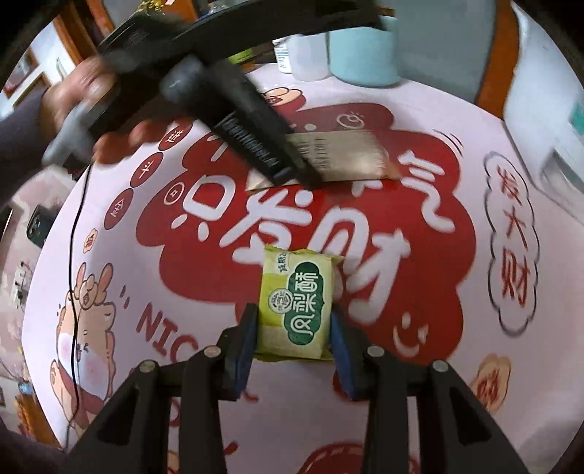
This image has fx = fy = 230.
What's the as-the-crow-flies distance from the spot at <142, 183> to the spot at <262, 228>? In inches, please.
Best guess: 7.7 in.

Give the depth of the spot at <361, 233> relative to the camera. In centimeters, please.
Estimated at 16.1 cm.

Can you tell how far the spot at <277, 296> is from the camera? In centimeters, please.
11.5 cm or so.

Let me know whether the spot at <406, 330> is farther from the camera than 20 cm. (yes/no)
no

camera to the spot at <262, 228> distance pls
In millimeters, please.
176 mm from the camera.

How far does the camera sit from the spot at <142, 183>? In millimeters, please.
The spot at <142, 183> sits about 236 mm away.

